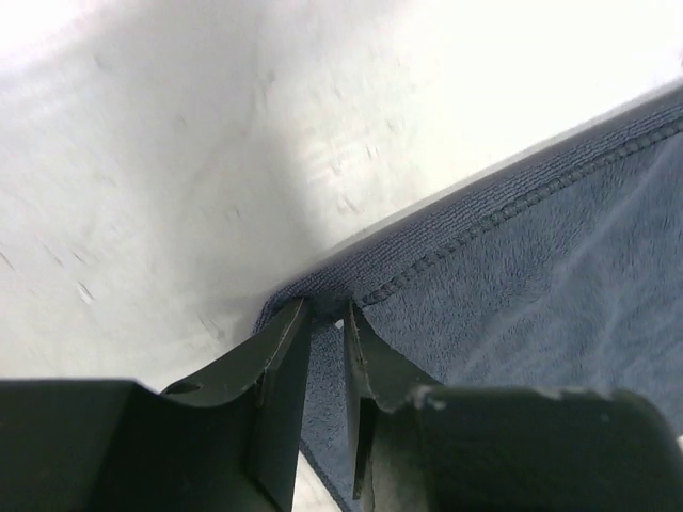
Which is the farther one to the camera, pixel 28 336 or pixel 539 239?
pixel 539 239

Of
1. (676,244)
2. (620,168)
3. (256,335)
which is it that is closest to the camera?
(256,335)

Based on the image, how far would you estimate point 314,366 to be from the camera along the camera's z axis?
6.66 inches

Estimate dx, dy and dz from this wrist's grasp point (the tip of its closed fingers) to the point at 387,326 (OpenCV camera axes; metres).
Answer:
(0.024, 0.009, 0.019)

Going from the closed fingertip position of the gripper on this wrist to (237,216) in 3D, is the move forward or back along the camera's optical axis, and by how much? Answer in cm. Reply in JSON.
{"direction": "back", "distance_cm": 2.1}

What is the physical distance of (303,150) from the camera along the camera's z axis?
123mm

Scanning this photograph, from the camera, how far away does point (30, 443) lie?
3.0 centimetres

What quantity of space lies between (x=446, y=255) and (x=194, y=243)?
0.090 m

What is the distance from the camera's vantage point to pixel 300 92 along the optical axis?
0.375ft

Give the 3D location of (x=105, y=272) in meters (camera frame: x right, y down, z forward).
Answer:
(-0.071, 0.004, 0.126)

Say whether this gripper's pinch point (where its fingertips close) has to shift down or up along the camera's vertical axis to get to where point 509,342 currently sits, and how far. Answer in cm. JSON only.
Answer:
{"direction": "down", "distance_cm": 2.1}

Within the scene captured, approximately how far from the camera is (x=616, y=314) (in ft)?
0.676

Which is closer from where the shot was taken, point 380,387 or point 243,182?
point 380,387

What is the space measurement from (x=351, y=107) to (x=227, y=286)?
0.070 metres

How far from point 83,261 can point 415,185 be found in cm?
10.5

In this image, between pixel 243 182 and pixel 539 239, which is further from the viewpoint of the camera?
pixel 539 239

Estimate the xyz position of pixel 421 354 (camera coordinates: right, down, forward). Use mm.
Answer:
(35, 41, 182)

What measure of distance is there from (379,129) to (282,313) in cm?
6.3

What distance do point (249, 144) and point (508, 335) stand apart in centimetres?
14.4

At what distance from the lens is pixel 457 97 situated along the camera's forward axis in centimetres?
12.7

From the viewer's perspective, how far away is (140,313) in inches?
5.38

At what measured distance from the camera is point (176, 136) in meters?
0.111

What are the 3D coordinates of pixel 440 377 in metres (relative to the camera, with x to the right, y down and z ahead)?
(0.047, 0.054, 0.194)

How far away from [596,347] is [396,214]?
147 mm

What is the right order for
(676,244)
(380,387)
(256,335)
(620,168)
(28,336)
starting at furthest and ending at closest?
(676,244) > (620,168) > (28,336) > (256,335) > (380,387)

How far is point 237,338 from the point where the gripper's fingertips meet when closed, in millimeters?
34

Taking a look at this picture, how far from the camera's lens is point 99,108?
0.103 meters
